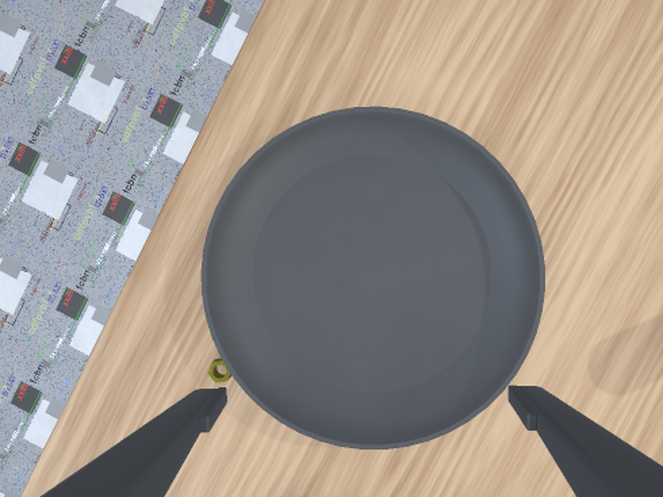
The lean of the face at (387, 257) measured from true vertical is 90°.
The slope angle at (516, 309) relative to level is 46°.
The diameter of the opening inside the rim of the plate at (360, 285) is 0.23 m.
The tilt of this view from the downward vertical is 7°.
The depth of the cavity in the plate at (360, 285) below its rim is 0.03 m.
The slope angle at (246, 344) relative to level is 42°.
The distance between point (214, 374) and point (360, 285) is 0.13 m.
